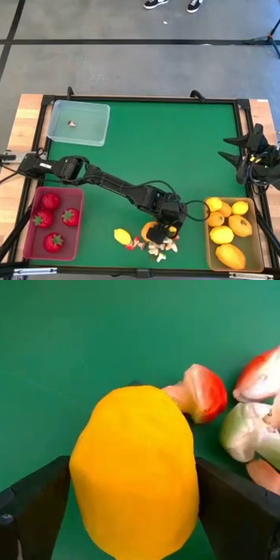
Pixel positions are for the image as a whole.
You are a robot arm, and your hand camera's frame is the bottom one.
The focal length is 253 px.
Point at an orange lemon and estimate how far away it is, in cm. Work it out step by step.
Location: (134, 475)
Edges: (72, 480), (195, 467)
Span in pixels = sqrt((195 - 72)^2 + (480 - 467)^2) = 124 px
Actual span ≈ 4.4 cm
Distance from the camera = focal length * actual span / span in pixels = 253 * 4.4 / 124 = 9.0 cm
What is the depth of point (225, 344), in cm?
13.9
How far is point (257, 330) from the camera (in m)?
0.141
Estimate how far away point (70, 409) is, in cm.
13.1
